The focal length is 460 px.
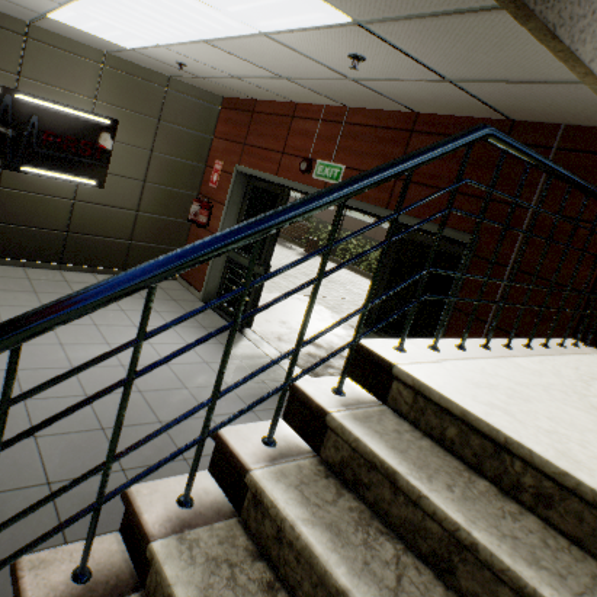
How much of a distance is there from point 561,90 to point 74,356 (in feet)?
15.4

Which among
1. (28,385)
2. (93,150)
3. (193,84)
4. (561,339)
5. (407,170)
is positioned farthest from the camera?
(193,84)

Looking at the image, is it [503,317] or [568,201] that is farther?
[503,317]

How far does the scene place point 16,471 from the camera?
3.07m

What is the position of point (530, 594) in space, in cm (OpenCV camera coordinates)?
(53, 67, 120)

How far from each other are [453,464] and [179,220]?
22.8 feet

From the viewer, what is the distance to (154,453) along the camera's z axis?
369cm

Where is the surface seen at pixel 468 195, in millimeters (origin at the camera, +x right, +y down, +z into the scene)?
(1516, -955, 4237)

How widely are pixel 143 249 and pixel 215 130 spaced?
236 centimetres

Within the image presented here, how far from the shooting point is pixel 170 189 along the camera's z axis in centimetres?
748

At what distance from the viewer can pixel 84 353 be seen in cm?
477

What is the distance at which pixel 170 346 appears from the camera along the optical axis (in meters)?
5.58

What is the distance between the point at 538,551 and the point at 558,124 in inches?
135

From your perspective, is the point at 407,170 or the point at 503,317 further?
the point at 503,317

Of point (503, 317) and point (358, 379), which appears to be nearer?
point (358, 379)

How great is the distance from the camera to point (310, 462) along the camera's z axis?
1694mm

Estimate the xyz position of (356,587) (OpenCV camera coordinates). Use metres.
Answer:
(0.14, 0.70, 1.26)

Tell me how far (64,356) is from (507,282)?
161 inches

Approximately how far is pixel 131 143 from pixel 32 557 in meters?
6.49

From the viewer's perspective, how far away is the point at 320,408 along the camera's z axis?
1.72 metres

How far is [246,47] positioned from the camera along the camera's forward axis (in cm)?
379

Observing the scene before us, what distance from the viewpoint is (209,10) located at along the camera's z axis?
306 centimetres

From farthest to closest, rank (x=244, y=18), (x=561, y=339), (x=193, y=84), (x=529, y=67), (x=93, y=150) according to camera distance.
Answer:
(x=193, y=84), (x=93, y=150), (x=561, y=339), (x=244, y=18), (x=529, y=67)
